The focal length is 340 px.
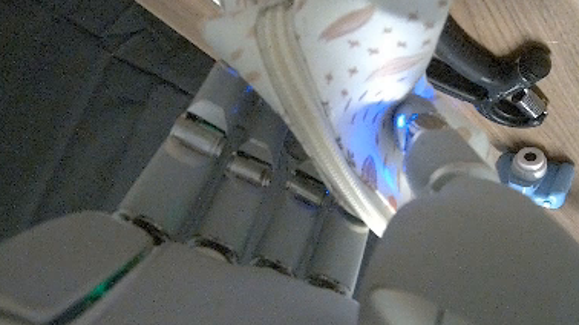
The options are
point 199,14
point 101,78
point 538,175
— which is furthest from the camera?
point 101,78

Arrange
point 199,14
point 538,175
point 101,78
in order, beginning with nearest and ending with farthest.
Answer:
point 538,175, point 199,14, point 101,78

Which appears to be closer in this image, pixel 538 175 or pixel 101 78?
pixel 538 175

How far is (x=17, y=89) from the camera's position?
69.7cm

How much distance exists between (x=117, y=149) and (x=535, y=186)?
76.5 cm

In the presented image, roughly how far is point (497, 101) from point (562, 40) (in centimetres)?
7.5

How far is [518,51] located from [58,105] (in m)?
0.778

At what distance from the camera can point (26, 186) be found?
733 millimetres

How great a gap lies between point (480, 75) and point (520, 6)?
6.0 centimetres

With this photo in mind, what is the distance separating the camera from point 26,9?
26.62 inches

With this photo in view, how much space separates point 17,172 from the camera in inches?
28.51

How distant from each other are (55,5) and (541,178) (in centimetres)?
83.1

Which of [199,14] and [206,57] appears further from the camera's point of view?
[206,57]

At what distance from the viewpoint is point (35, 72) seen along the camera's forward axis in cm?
70.0

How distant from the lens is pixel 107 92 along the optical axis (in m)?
0.743

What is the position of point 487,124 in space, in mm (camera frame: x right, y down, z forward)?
(238, -41, 382)

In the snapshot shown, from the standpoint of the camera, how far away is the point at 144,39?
742 millimetres

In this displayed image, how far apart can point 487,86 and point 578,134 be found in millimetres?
121

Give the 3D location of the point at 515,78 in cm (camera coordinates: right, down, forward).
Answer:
(18.7, -6.4, 26.4)

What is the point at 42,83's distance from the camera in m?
0.707

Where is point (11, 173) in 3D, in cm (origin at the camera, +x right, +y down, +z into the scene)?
(-52.7, 2.3, 72.2)

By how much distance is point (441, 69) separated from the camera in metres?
0.305
